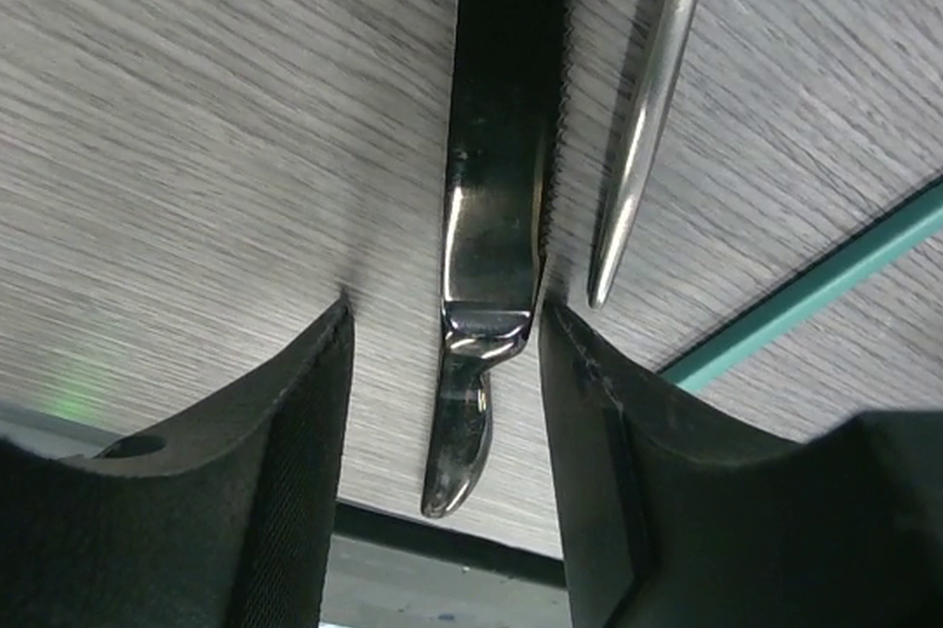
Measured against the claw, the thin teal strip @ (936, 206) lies right.
